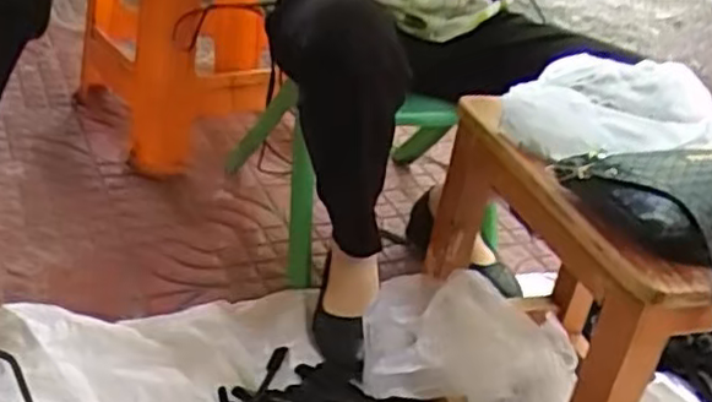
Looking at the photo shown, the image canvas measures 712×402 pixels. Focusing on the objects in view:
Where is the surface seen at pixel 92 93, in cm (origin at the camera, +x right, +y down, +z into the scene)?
(-47.7, -19.4, 148.1)

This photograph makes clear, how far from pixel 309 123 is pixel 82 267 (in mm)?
411

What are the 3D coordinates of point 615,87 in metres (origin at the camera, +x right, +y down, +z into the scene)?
(0.247, -0.108, 0.766)

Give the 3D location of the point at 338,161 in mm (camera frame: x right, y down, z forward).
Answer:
(-21, -49, 999)

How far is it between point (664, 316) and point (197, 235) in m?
0.79

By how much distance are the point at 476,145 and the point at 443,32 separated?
0.999ft

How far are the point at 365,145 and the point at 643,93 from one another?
0.34m

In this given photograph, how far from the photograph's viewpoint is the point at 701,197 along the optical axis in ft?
1.86

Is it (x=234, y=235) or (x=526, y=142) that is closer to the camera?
(x=526, y=142)

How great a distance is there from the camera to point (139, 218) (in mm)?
1198

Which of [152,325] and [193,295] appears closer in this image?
[152,325]

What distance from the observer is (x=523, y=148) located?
708mm

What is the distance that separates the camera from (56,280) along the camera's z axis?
3.488ft

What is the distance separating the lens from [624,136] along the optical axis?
0.67 meters

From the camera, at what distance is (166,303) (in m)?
1.07

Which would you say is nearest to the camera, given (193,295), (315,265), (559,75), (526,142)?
(526,142)

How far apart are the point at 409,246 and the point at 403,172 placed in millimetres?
218

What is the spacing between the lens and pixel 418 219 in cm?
124.9

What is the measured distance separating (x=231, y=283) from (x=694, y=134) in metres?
0.65

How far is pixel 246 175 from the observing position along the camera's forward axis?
135.2cm

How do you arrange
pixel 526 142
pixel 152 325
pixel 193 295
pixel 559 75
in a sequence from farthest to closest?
1. pixel 193 295
2. pixel 152 325
3. pixel 559 75
4. pixel 526 142

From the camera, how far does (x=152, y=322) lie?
973mm

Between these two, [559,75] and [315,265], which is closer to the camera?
[559,75]
